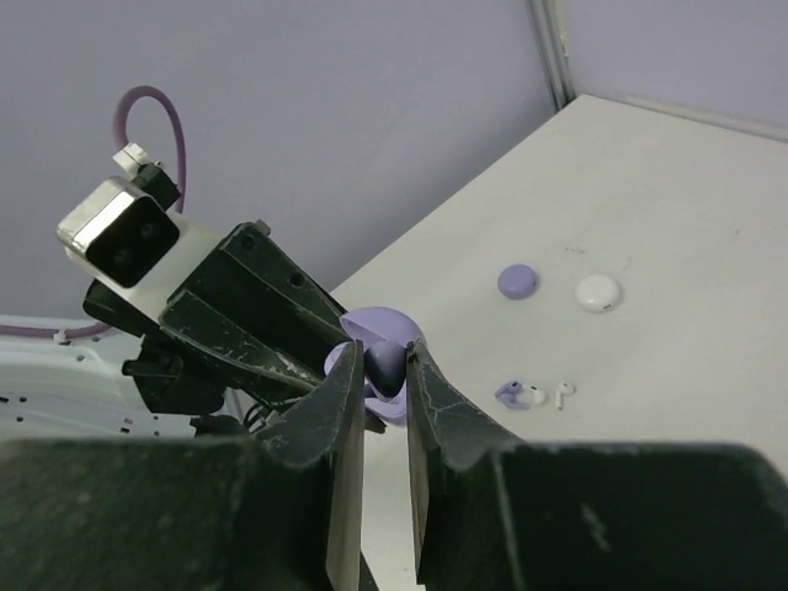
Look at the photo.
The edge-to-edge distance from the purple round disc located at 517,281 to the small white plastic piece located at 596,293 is 0.05m.
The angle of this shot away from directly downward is 48°.
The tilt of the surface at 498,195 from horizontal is 0°.
